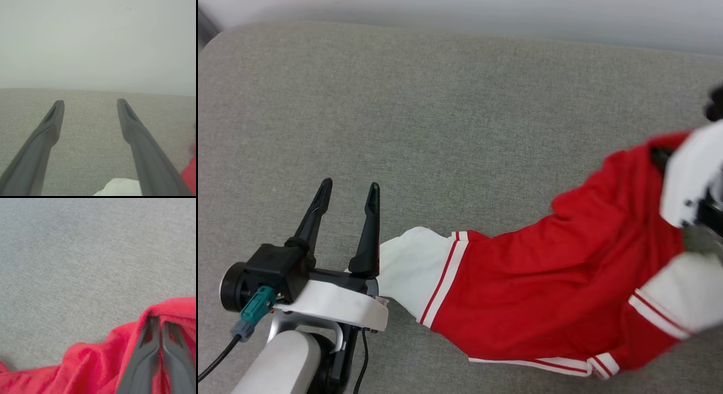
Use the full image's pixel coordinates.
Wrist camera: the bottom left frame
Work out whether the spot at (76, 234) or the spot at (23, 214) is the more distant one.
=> the spot at (23, 214)
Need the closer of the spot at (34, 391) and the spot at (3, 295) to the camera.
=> the spot at (34, 391)
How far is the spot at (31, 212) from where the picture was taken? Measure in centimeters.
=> 35.1 centimeters
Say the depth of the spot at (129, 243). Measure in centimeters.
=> 23.8 centimeters
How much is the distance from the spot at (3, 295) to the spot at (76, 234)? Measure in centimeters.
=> 12.3 centimeters
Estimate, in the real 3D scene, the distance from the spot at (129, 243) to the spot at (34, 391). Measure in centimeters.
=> 18.6 centimeters
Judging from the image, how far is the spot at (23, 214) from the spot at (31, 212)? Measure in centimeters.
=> 1.6 centimeters
